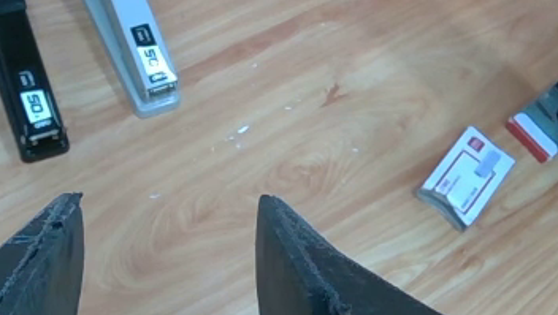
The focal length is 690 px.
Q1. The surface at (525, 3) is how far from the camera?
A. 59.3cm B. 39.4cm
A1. A.

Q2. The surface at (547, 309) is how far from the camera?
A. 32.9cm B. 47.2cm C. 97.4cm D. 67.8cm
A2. B.

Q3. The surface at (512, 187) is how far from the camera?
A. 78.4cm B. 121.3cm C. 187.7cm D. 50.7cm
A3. D.

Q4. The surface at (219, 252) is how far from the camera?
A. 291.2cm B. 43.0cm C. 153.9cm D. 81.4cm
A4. B.

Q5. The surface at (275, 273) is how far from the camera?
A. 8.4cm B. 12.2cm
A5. B.

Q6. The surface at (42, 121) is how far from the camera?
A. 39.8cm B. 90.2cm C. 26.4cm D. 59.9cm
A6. A.

